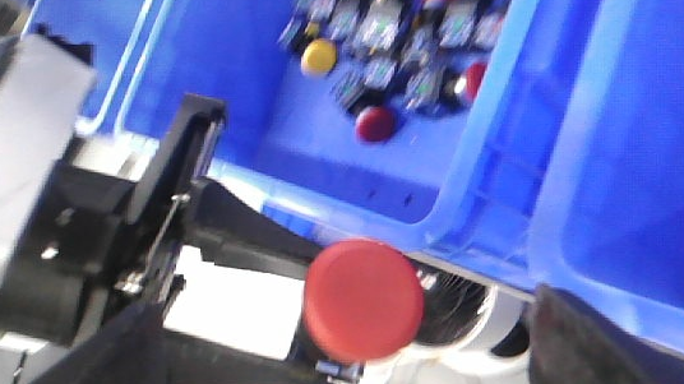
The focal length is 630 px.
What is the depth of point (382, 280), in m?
0.192
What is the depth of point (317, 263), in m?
0.195
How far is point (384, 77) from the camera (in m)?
0.579
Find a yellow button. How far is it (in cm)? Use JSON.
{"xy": [318, 60], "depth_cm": 65.8}
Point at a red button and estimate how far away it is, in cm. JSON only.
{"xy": [363, 302], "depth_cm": 18.8}
